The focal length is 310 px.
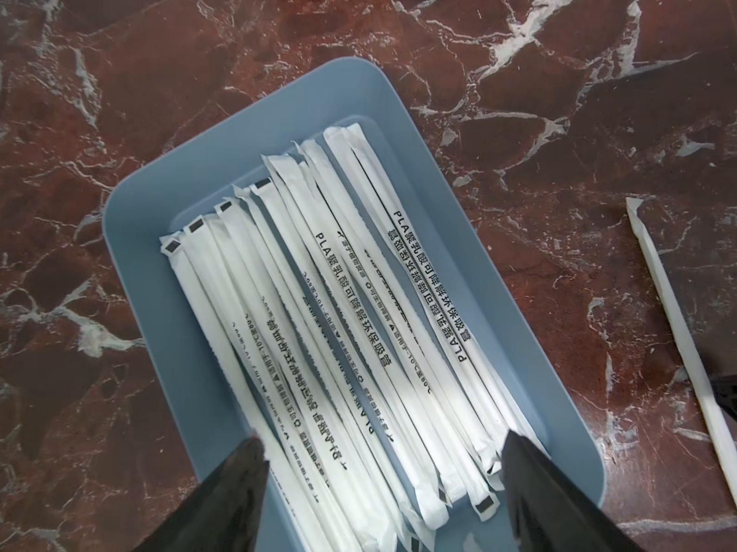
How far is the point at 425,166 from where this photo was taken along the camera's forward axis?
0.182m

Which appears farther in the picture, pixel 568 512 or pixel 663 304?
pixel 663 304

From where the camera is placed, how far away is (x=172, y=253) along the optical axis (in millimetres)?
215

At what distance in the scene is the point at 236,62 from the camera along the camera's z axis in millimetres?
241

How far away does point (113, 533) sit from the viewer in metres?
0.207

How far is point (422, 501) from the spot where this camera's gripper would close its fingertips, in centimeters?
11.6

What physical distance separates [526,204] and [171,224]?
0.801ft

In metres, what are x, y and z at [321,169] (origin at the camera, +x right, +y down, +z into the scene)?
(-0.031, -0.068, 0.211)

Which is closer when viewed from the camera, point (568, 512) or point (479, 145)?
point (568, 512)

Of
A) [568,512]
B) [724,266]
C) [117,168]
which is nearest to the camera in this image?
[568,512]

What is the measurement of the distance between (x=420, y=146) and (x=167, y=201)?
16.7 centimetres

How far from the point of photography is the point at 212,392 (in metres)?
0.196

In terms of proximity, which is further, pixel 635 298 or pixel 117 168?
pixel 117 168

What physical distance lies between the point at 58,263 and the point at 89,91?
0.415ft

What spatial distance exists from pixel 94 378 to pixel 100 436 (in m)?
0.036

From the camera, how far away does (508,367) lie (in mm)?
191

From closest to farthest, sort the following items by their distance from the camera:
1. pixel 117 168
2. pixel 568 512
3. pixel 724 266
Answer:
pixel 568 512 < pixel 724 266 < pixel 117 168

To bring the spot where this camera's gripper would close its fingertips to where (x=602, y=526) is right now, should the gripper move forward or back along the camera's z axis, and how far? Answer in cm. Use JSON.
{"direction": "back", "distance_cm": 3.7}

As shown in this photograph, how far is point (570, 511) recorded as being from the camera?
61mm

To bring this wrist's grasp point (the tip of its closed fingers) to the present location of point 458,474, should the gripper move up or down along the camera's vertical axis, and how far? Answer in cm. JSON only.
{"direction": "down", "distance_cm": 6.0}

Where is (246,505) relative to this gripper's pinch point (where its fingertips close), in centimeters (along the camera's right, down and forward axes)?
(-3.8, 0.8, -0.9)

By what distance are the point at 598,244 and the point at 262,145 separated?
0.756 ft

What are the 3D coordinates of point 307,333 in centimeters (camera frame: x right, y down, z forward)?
(-3.8, 3.4, 19.8)

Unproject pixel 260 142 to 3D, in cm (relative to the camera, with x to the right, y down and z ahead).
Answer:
(-7.0, -8.3, 20.9)

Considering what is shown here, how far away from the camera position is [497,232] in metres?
0.204

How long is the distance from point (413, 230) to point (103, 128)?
24.6cm

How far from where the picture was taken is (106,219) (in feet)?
0.616
